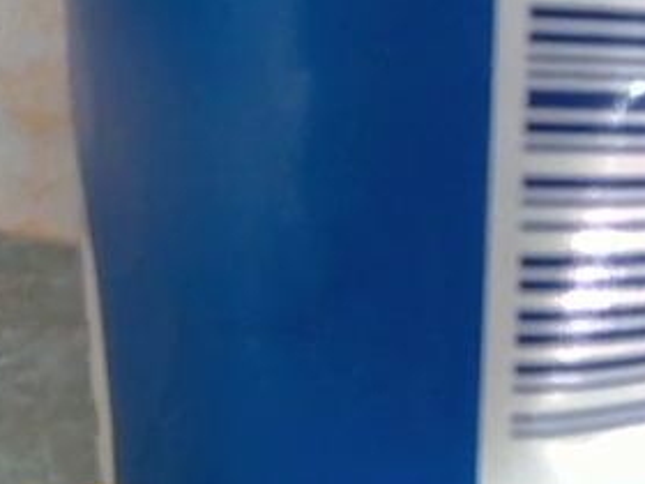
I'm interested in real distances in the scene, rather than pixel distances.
The direct distance between the point at column 132, row 77 and the point at column 226, row 245 works out to 0.011 m.
The camera sees the point at column 132, row 77 at a depth of 0.053 m.
The point at column 275, row 238 sits 0.049 m from the camera.
The point at column 226, row 245 is at a depth of 0.050 m.
Taking depth into account, the point at column 581, row 28 and the point at column 558, row 243 are 0.011 m apart.
From where the picture was taken, the point at column 42, row 314 is about 0.516 m away.
The camera is separated from the point at column 581, row 28 by 0.046 m.
